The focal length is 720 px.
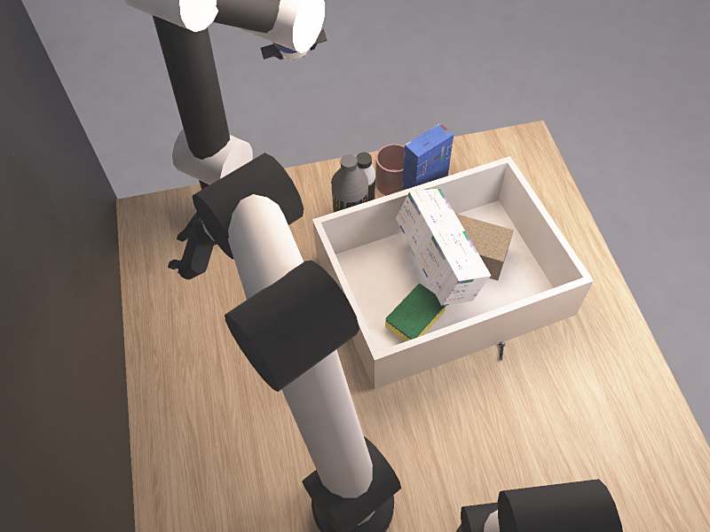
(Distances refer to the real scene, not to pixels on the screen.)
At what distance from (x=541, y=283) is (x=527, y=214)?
133mm

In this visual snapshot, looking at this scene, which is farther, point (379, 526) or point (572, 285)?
point (572, 285)

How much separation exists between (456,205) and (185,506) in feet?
2.432

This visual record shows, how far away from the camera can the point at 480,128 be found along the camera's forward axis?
246.1 cm

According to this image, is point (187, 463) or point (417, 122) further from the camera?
point (417, 122)

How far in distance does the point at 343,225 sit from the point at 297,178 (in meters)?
0.229

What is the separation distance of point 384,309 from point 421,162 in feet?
0.923

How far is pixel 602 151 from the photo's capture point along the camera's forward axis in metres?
2.394

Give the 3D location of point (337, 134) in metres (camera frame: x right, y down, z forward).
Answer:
(-0.059, -0.453, 2.458)

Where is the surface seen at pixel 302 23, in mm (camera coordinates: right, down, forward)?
(-82, -379, 1117)

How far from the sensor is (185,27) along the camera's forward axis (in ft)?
3.297

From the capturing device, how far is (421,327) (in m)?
1.269

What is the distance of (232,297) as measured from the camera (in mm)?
1347

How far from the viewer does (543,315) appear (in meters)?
1.254

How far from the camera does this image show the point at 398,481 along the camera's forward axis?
101.2 cm

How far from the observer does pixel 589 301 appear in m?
1.328

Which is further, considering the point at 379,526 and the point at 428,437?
the point at 428,437
